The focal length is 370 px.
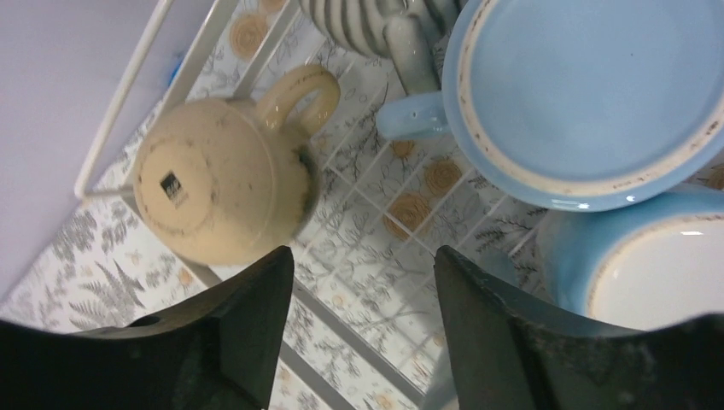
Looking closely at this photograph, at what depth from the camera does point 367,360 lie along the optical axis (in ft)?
1.037

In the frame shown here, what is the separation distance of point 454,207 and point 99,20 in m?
0.290

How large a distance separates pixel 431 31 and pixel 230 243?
145 millimetres

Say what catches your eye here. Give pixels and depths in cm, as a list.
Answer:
- light blue mug (589, 94): 12.8 cm
- tan mug (224, 190): 18.0 cm
- striped mug (363, 21): 17.1 cm

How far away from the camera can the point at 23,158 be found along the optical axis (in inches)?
12.24

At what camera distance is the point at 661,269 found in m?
0.127

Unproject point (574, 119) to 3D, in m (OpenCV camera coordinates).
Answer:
(0.075, -0.032, 0.131)

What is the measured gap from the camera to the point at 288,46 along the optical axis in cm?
30.2

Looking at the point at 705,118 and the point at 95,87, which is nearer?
the point at 705,118

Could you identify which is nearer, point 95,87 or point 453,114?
point 453,114

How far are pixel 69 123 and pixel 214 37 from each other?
202 mm

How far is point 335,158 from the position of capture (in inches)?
11.87

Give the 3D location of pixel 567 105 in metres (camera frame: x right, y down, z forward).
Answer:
(0.072, -0.037, 0.131)

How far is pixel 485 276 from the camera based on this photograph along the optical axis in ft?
0.352

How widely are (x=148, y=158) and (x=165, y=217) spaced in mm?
31

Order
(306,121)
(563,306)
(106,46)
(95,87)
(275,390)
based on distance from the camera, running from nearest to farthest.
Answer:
(563,306)
(306,121)
(106,46)
(95,87)
(275,390)

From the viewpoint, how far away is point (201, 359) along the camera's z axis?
0.067 meters

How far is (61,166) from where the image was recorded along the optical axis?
34.5cm
